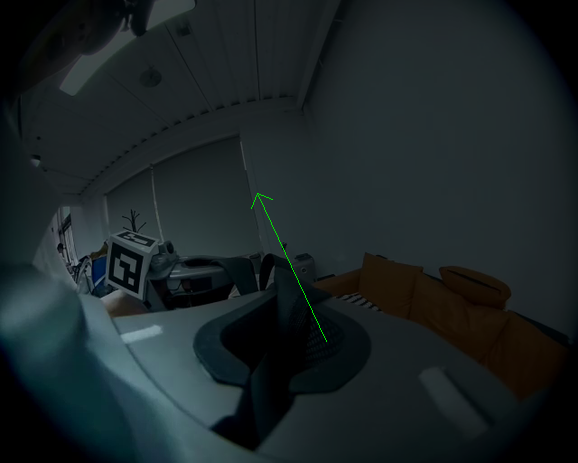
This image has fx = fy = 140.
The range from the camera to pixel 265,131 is 1.8 m.
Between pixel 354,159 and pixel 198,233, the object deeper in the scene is pixel 198,233.
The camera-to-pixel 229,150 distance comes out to 1.9 m.
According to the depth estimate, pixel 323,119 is 1.4 m from the camera.
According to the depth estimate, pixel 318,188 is 1.9 m from the camera.
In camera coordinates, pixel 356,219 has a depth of 1.4 m.
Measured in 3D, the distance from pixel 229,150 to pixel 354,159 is 1.8 m.
